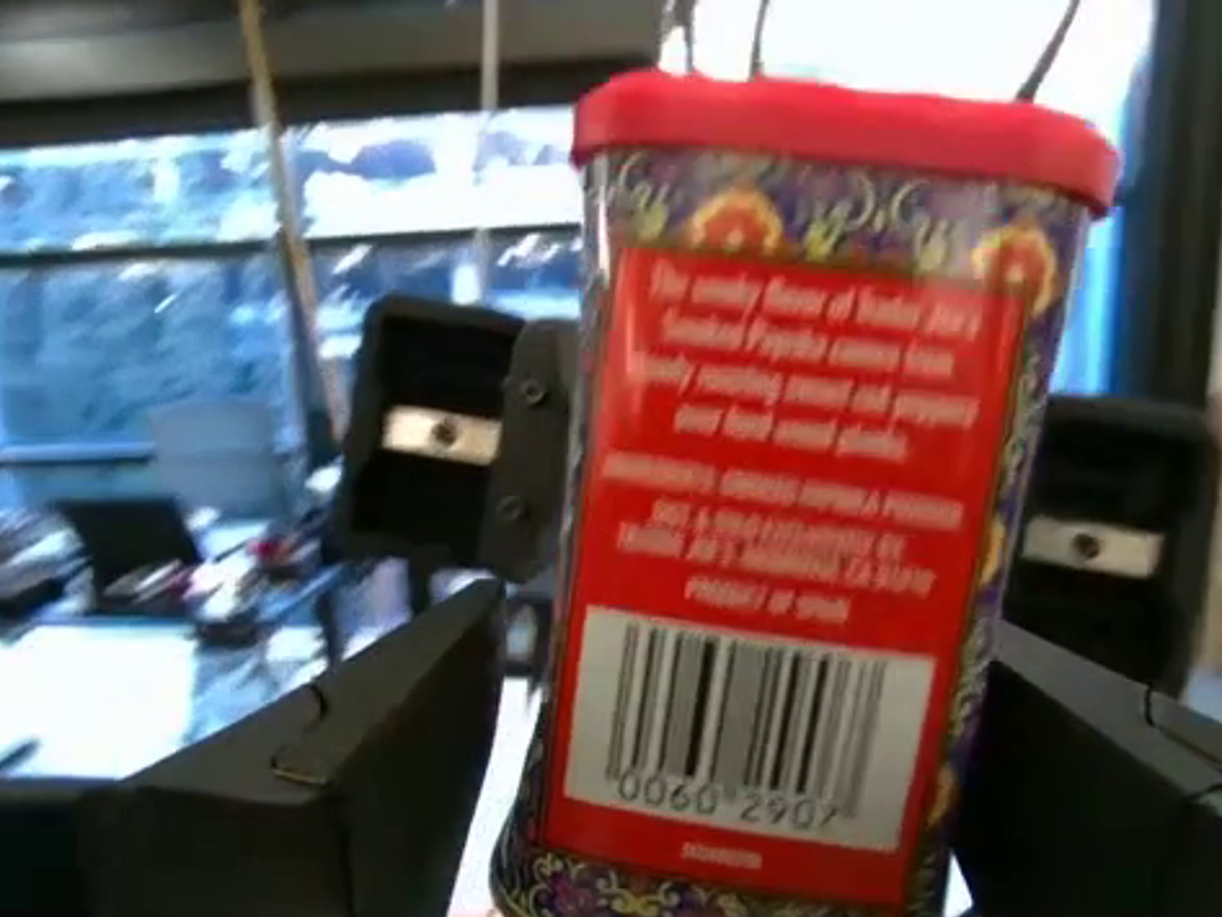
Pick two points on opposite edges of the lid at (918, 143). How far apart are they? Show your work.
True size ≈ 4.5 cm
Edge pixels: (577, 110), (1117, 163)
Apparent size = √((1117 − 577)² + (163 − 110)²) = 543 px
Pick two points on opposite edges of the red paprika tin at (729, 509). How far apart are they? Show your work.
True size ≈ 3.8 cm
Edge pixels: (569, 492), (1005, 540)
Apparent size = √((1005 − 569)² + (540 − 492)²) = 439 px
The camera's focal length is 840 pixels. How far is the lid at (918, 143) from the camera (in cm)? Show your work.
Distance from the camera = focal length × true size ÷ apparent size = 840 × 4.5 ÷ 543 = 7.0 cm
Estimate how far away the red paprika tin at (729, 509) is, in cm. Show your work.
Distance from the camera = focal length × true size ÷ apparent size = 840 × 3.8 ÷ 439 = 7.3 cm
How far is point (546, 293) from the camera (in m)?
3.091
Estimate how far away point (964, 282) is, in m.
0.068
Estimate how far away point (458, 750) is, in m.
0.085
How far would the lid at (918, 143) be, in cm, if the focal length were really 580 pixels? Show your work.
Distance from the camera = focal length × true size ÷ apparent size = 580 × 4.5 ÷ 543 = 4.8 cm
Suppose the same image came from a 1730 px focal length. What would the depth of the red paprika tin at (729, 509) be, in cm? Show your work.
Distance from the camera = focal length × true size ÷ apparent size = 1730 × 3.8 ÷ 439 = 15.0 cm
